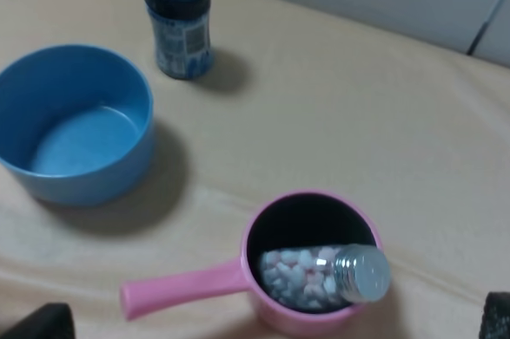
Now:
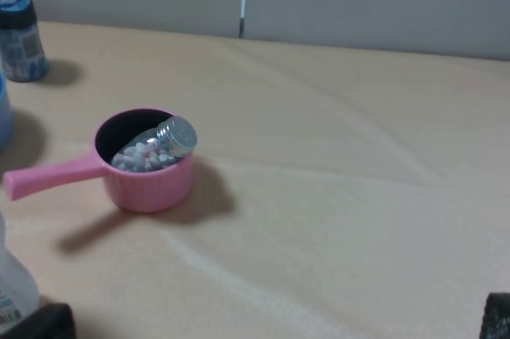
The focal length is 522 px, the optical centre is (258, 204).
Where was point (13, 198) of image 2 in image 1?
[128, 318]
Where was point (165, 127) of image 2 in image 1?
[350, 260]
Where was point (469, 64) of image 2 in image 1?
out of view
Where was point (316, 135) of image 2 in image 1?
out of view
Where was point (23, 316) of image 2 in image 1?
out of view
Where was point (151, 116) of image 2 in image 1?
[329, 205]
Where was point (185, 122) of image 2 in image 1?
[379, 255]
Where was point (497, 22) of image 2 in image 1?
out of view
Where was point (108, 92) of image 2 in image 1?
[276, 116]
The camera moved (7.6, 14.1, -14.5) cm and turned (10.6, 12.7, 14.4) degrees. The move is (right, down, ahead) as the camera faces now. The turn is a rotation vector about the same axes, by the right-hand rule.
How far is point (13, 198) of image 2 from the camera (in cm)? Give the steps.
Match in image 1: (128, 318)
Lens distortion: small
Corrected for the turn = (128, 318) rotated by (-10.6, -12.7, -14.4) degrees = (35, 489)
Parallax in y = 489 - 198 = 291 px
Pixels from centre = 489 - 204 = 285 px
Depth = (focal length × move down - pixels from centre × move ahead) / parallax = (522 × 14.1 - 285 × (-14.5)) / 291 = (7360.2 - (-4132.5)) / 291 = 11492.7 / 291 = 39.5 cm
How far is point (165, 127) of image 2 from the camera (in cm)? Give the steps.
Match in image 1: (350, 260)
Lens distortion: small
Corrected for the turn = (350, 260) rotated by (-10.6, -12.7, -14.4) degrees = (259, 347)
Parallax in y = 347 - 127 = 220 px
Pixels from centre = 347 - 204 = 143 px
Depth = (focal length × move down - pixels from centre × move ahead) / parallax = (522 × 14.1 - 143 × (-14.5)) / 220 = (7360.2 - (-2073.5)) / 220 = 9433.7 / 220 = 42.9 cm
